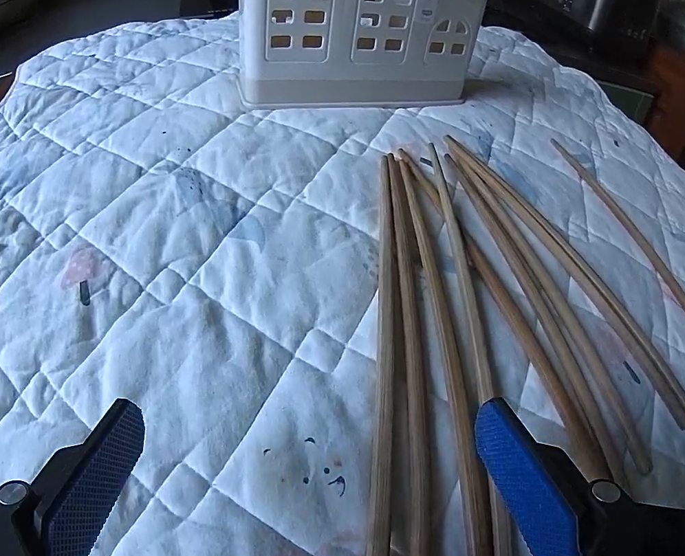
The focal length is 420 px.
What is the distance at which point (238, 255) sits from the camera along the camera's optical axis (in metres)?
0.196

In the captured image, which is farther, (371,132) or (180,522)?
(371,132)

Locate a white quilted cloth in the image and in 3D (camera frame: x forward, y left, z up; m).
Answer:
(170, 253), at (0.192, 0.082, 0.012)

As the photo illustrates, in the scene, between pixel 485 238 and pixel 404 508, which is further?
pixel 485 238

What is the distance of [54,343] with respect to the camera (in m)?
0.152

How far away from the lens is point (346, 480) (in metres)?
0.133

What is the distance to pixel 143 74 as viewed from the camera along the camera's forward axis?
0.328 meters

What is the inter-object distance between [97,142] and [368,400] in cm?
25.0

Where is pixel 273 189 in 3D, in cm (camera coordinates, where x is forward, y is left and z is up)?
(23.2, 3.8, 5.0)

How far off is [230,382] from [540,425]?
0.128 meters

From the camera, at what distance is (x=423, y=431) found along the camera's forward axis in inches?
5.70

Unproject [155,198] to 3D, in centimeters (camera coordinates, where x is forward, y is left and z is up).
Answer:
(21.6, 10.2, 4.4)

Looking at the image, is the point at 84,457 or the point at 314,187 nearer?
the point at 84,457

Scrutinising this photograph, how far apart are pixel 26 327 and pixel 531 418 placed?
0.743 feet

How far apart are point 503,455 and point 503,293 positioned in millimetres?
110

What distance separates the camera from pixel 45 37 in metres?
0.493

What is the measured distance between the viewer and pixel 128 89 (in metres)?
0.308

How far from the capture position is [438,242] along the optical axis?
218 mm

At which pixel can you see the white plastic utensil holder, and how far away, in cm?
(355, 33), 26.3 cm
